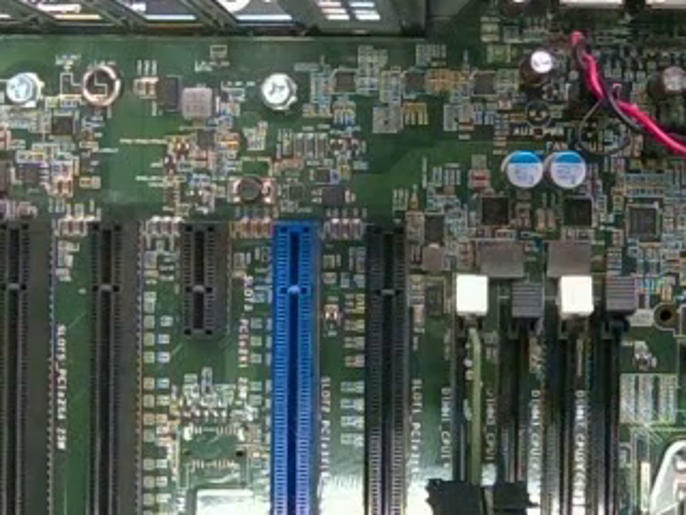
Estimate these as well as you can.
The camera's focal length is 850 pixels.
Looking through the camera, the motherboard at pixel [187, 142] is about 19.7 cm away.
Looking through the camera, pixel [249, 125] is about 19.5 cm away.
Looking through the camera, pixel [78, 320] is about 20.2 cm away.
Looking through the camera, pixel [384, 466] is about 19.5 cm away.
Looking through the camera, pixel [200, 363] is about 20.0 cm away.
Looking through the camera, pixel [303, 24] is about 18.4 cm away.
